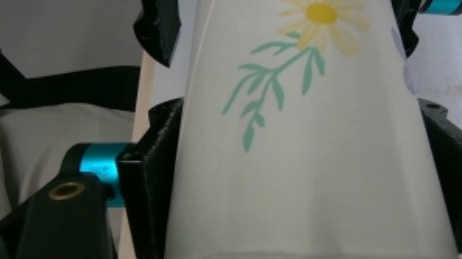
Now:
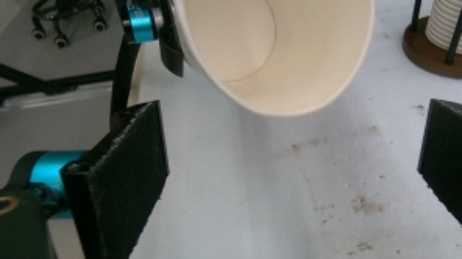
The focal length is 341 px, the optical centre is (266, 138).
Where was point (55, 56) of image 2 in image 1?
out of view
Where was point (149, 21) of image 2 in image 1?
moved
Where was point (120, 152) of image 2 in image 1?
on the gripper
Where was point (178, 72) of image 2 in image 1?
moved
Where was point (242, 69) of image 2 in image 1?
hidden
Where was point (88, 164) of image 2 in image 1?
on the gripper
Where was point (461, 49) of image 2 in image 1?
out of view
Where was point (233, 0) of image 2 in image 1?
out of view
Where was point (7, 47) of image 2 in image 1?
out of view
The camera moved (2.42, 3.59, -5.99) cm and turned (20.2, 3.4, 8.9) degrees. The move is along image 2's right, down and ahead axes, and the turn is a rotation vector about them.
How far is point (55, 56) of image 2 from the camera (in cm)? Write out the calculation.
In image 1: out of view, so can't triangulate
Estimated depth: about 174.0 cm
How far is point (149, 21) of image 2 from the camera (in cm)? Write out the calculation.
In image 1: it moved, so can't triangulate
Estimated depth: about 15.6 cm
